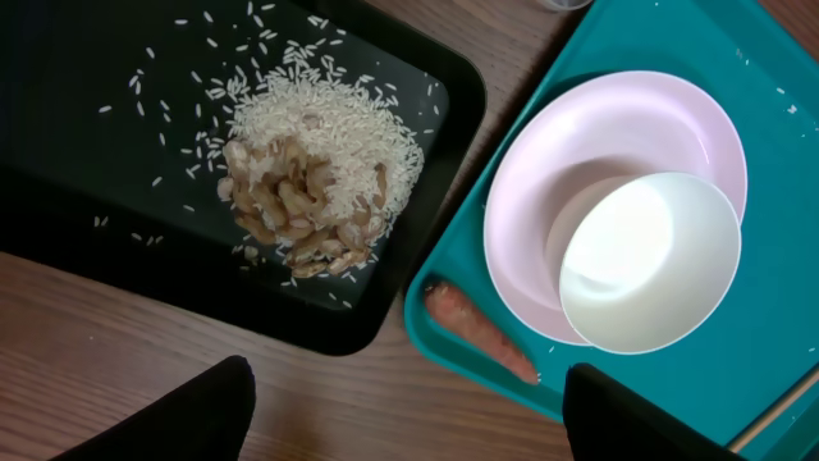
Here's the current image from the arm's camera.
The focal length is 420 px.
1. left or right for the white bowl at (652, 261)
right
2. How far would the fingers have to move in a straight line to touch the black tray at (77, 192) in inches? Number only.
9.7
3. Distance between end-effector fingertips and the pale plate at (550, 168) in inches? Number only.
8.3
